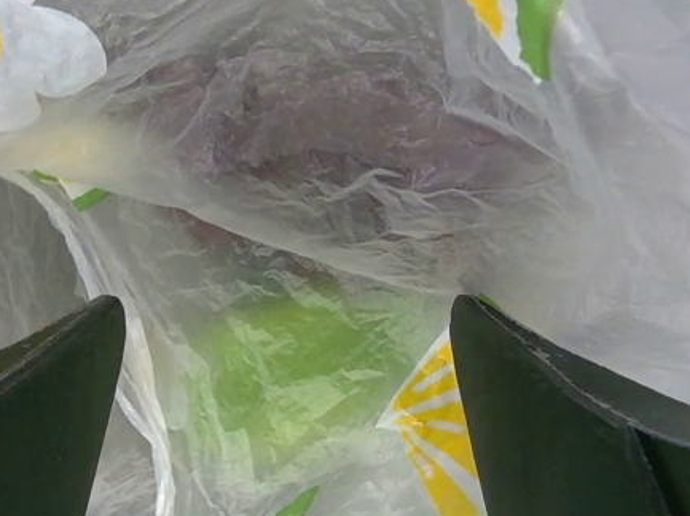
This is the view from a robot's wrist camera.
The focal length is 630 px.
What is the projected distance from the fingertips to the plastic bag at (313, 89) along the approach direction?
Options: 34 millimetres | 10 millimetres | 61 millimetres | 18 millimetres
61 millimetres
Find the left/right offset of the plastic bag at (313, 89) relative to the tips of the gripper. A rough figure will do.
7 millimetres right.
